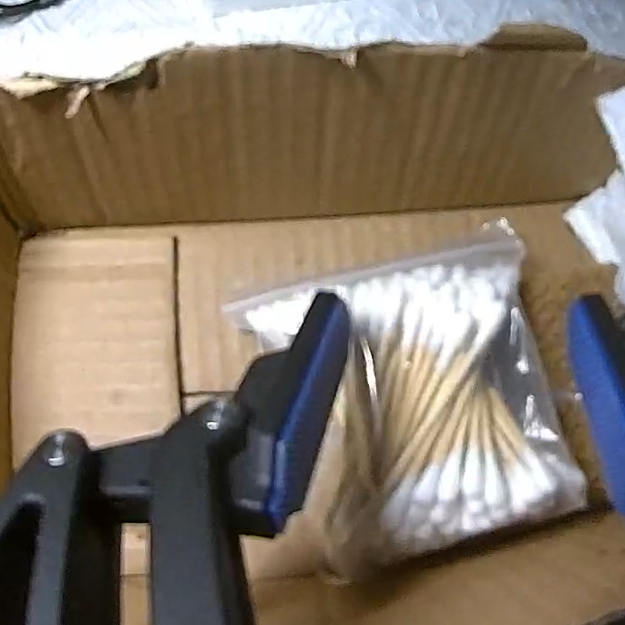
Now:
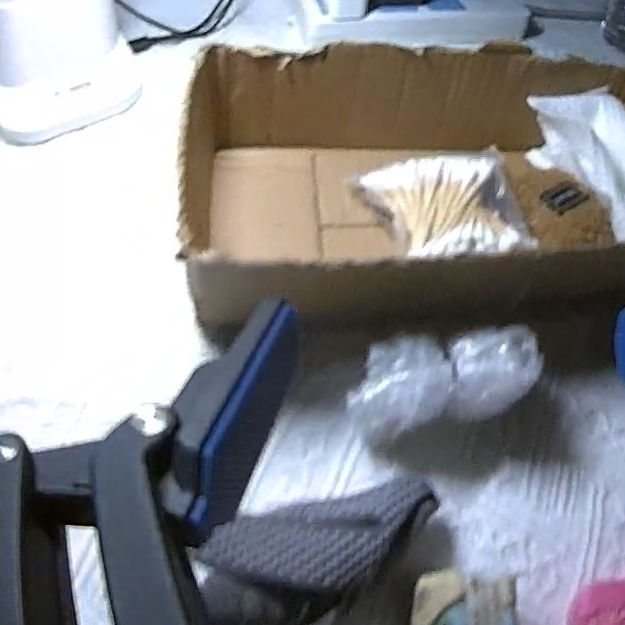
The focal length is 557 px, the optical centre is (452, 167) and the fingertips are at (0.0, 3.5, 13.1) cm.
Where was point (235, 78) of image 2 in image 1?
[7, 133]
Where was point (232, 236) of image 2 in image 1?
[38, 414]
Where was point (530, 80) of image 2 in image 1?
[583, 96]
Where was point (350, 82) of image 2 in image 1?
[216, 117]
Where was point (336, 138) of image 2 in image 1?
[216, 207]
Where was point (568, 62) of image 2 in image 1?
out of view
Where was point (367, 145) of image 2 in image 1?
[275, 216]
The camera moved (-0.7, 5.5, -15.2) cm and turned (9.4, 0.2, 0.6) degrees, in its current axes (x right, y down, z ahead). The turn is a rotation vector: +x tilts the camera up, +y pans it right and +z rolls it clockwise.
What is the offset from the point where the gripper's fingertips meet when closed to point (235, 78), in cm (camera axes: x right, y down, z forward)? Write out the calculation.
Match in image 1: (7, 133)
Lens distortion: too large to triangulate
Depth ≈ 26.0 cm
Right of the camera ≈ -10.8 cm
Down from the camera ≈ -4.4 cm
From the fingertips = (right, down, depth) − fingertips = (-10.8, -4.4, 26.0) − (0.0, 3.5, 13.1) = (-10.8, -7.9, 12.9) cm
Between the fingers? no
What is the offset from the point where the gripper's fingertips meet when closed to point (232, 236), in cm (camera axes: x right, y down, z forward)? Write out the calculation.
Match in image 1: (38, 414)
Lens distortion: too large to triangulate
Depth ≈ 24.6 cm
Right of the camera ≈ -10.3 cm
Down from the camera ≈ 3.2 cm
From the fingertips = (right, down, depth) − fingertips = (-10.3, 3.2, 24.6) − (0.0, 3.5, 13.1) = (-10.3, -0.3, 11.5) cm
Between the fingers? no
